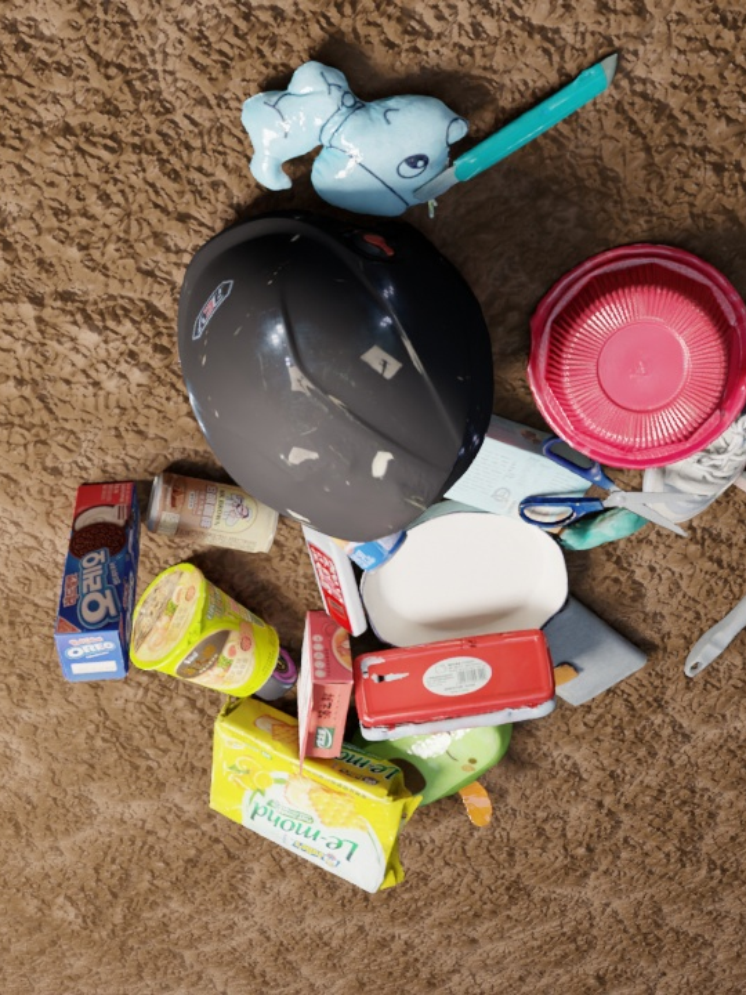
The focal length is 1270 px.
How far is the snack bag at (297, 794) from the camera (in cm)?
136.9
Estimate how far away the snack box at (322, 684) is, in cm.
129.7
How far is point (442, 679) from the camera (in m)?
1.245
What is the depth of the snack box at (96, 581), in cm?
112.8
